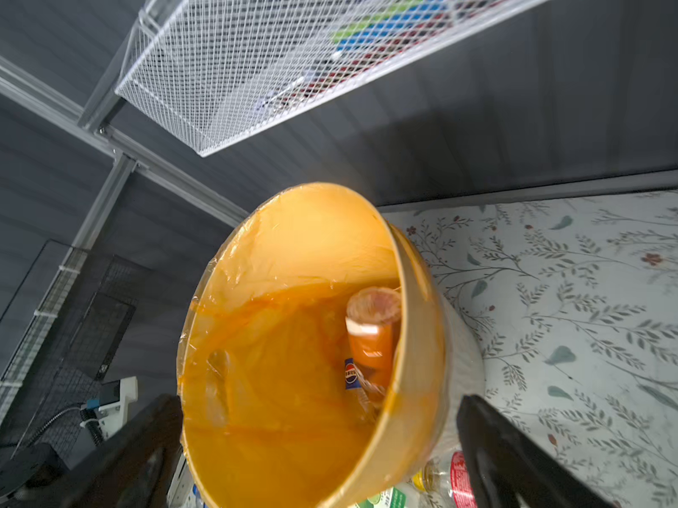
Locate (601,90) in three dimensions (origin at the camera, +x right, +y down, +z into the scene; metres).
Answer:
(0.271, -0.160, 0.313)

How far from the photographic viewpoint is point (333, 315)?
47.4 cm

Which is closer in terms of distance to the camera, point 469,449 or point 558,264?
point 469,449

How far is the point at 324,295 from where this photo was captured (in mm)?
450

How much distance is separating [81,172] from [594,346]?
928 millimetres

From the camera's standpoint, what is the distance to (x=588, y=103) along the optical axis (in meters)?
0.329

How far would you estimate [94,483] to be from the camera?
0.192 feet

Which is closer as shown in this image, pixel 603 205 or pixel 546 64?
pixel 546 64

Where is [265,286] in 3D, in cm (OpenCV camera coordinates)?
(-10.2, 4.1, 38.2)

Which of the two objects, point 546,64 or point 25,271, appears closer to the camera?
point 546,64

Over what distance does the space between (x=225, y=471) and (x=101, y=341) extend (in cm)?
43.8

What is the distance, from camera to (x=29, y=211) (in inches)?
20.49

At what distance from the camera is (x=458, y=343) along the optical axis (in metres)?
0.286

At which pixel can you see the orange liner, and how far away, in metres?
[280, 396], 0.365 metres

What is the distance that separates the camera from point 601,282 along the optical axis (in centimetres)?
36.8

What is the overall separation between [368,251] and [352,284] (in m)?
0.091

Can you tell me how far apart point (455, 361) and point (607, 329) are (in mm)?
222

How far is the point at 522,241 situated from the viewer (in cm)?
43.3
